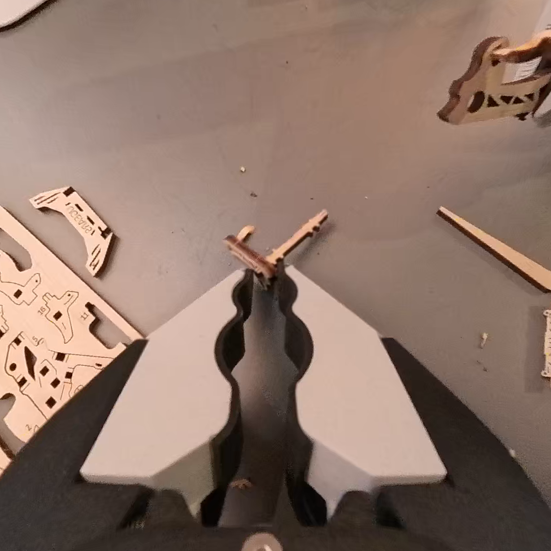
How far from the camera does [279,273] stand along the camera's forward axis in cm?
14.7

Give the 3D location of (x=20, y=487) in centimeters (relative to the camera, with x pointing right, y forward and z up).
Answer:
(-4.3, 5.7, -3.6)

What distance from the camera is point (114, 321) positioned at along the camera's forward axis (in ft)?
0.510

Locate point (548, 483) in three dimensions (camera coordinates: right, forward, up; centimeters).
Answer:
(9.4, 12.2, -7.3)

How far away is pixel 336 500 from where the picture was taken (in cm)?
6.9

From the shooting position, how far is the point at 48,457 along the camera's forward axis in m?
0.062

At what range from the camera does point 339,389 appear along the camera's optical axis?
78 millimetres

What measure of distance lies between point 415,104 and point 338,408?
15.7 centimetres

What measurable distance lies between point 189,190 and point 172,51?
0.085m

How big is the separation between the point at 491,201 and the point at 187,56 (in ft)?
0.553

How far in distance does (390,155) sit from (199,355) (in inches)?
5.17

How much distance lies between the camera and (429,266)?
15.2cm

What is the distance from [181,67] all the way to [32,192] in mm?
102

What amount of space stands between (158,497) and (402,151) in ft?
0.542

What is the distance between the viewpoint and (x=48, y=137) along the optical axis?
197mm

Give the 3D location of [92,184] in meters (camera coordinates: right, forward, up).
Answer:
(-0.093, 0.184, 0.045)

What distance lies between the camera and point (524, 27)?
0.183 m

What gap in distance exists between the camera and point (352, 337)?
0.095 m
